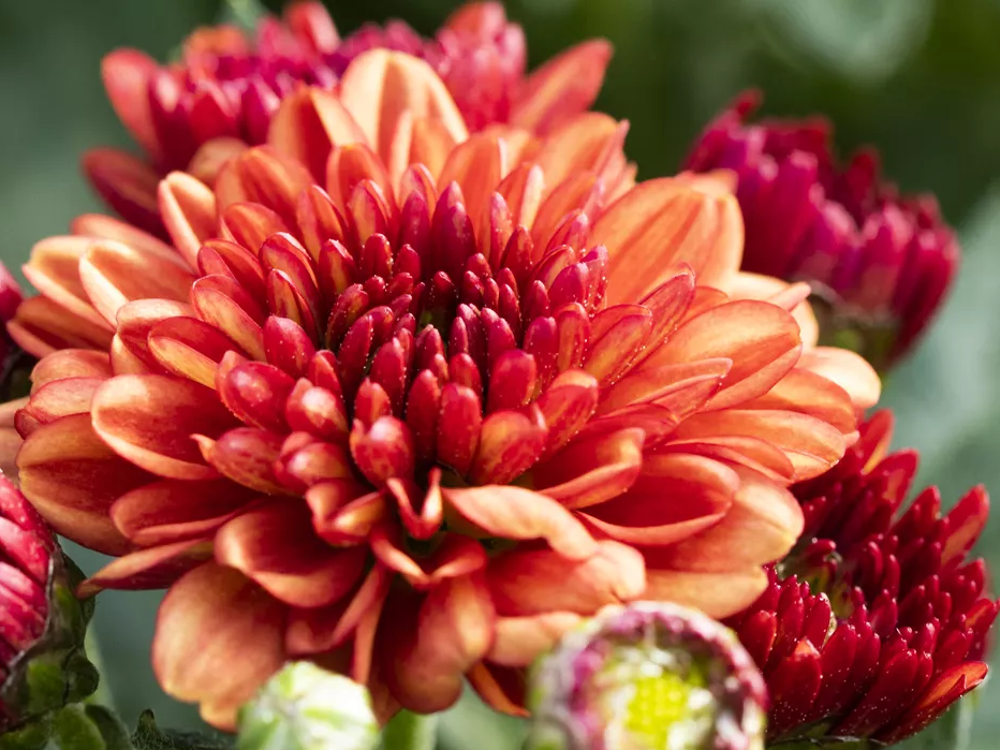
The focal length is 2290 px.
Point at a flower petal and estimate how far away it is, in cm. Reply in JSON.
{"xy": [218, 642], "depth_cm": 14.7}
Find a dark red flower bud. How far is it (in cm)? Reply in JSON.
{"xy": [868, 612], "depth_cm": 16.1}
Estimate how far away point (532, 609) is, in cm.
14.5
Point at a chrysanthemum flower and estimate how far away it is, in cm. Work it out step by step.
Location: (424, 401)
Opposite edges: (29, 432), (863, 365)
Apparent size = √((863 − 29)² + (432 − 365)²) = 837 px
Real size ≈ 5.6 cm
Distance from the camera = focal length × real size ÷ apparent size = 2290 × 5.6 ÷ 837 = 15.3 cm
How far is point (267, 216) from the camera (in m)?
0.160
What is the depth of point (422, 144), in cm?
16.9
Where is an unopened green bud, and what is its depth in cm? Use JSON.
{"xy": [307, 733], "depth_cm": 14.1}
